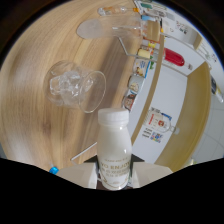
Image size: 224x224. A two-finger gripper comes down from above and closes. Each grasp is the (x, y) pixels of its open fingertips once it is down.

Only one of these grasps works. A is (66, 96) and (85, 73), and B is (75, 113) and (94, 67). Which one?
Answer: B

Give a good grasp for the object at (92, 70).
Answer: [[67, 113], [86, 60]]

